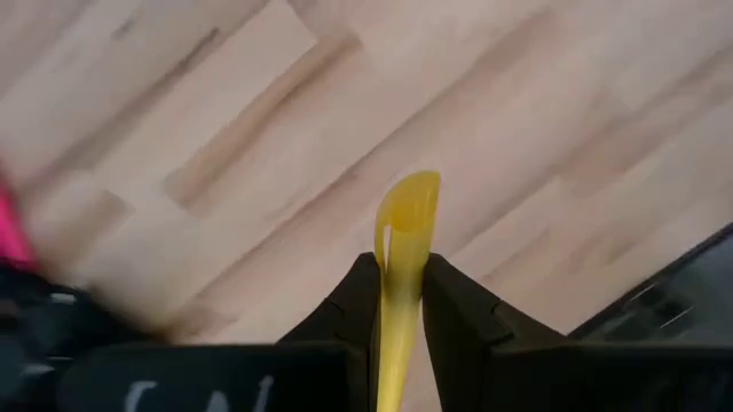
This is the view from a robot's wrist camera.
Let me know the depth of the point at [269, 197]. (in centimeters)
32 centimeters.

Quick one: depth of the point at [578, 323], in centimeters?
45 centimeters.

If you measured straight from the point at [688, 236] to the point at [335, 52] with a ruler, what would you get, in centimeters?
45 centimeters.

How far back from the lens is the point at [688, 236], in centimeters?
43 centimeters.

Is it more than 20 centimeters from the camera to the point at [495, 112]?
Yes.

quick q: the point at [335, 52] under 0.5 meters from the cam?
Yes.

